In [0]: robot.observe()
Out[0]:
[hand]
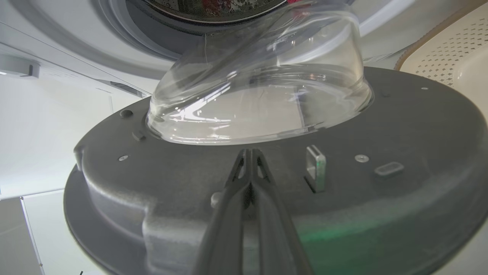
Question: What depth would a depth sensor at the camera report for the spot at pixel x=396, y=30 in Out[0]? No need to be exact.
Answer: 25cm

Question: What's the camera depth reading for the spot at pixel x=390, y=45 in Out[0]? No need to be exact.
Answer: 29cm

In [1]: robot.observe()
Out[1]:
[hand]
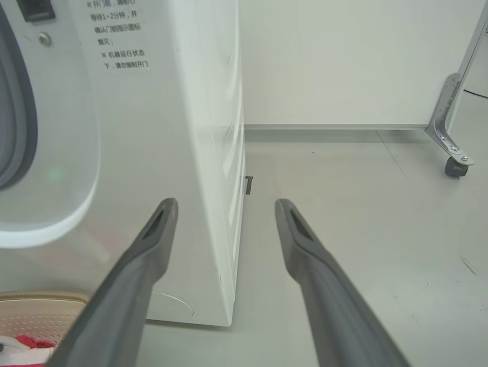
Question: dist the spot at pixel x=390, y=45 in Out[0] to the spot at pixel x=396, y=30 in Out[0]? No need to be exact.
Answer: 4cm

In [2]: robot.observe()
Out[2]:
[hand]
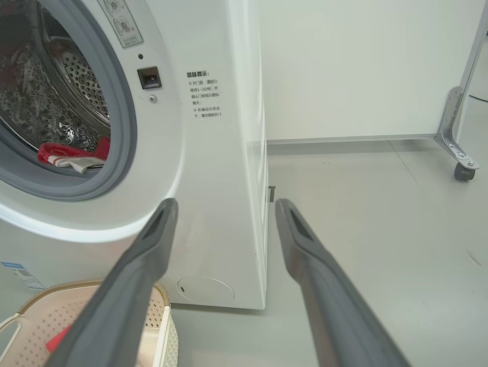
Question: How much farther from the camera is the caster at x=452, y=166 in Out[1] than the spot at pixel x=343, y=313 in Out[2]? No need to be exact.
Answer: 65cm

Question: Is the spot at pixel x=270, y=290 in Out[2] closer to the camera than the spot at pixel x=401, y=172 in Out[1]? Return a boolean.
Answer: True

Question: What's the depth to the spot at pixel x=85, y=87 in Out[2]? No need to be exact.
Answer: 65cm

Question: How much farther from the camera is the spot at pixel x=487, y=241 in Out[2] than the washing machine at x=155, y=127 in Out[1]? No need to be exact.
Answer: 43cm

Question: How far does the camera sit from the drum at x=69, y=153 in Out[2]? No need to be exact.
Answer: 44cm

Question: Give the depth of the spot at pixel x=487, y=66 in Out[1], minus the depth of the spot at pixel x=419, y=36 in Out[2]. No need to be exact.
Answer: 74cm

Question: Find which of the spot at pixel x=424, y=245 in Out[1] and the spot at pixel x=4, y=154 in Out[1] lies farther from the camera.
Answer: The spot at pixel x=424, y=245 in Out[1]

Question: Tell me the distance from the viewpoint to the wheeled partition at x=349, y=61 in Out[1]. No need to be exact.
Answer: 70cm

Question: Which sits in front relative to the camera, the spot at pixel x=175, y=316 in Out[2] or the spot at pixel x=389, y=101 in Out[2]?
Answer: The spot at pixel x=175, y=316 in Out[2]

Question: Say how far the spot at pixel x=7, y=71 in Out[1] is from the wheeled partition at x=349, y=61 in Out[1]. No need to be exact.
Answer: 73cm

